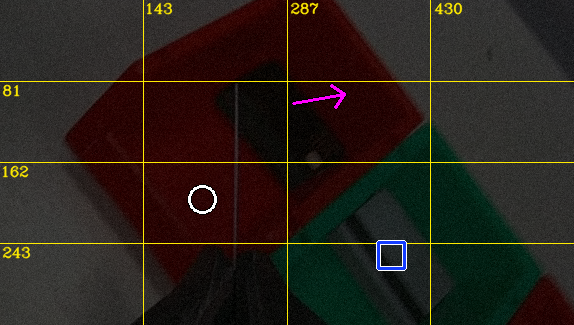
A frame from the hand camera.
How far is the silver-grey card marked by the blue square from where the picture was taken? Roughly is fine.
36 centimetres
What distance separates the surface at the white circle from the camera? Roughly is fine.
34 centimetres
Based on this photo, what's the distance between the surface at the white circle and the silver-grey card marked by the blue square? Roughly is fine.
13 centimetres
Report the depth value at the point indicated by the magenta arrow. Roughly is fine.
36 centimetres
